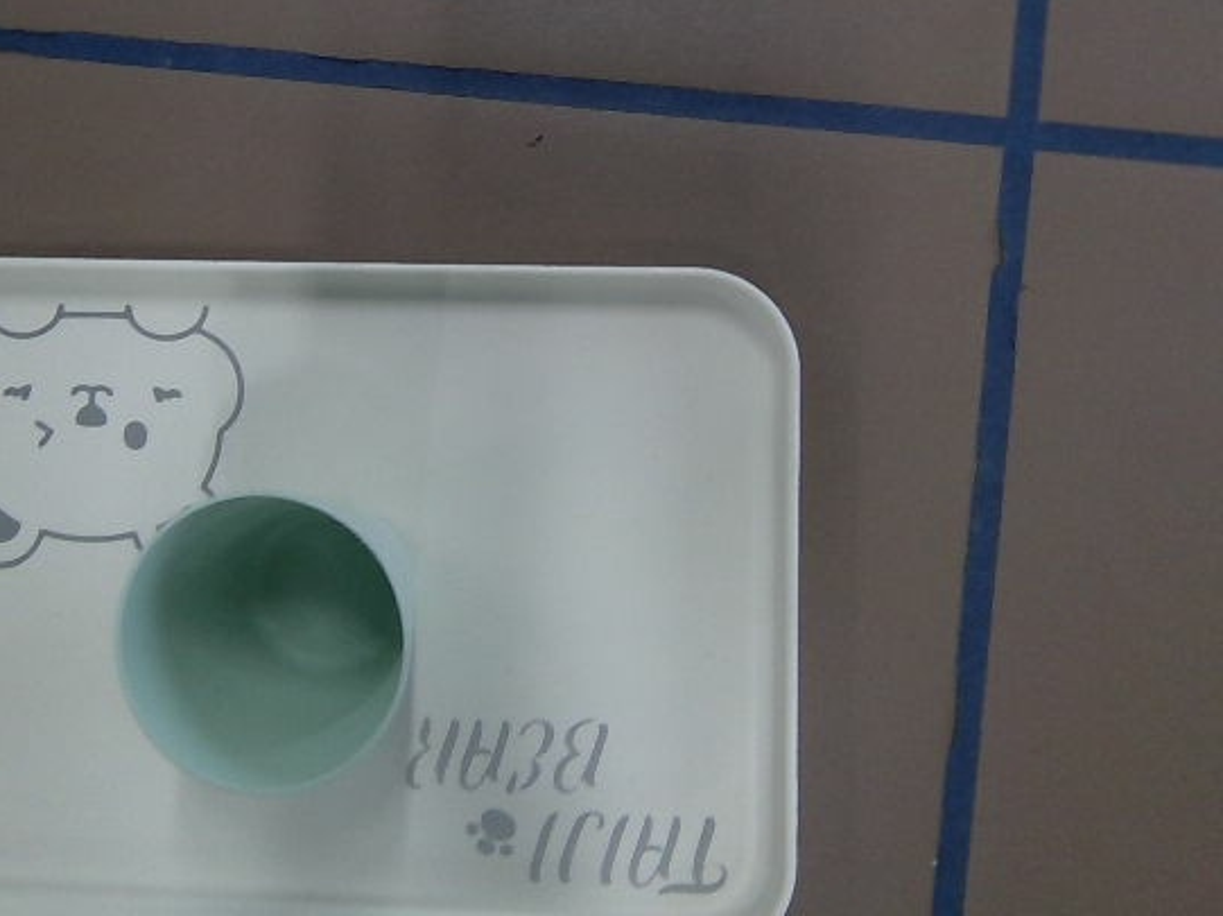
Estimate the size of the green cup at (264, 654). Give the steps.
True span ≈ 8.6 cm
Edge pixels: (264, 496), (264, 792)
Apparent span = 792 - 496 = 296 px
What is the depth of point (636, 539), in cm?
34.1
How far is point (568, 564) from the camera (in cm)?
34.2
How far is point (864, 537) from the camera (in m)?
0.34
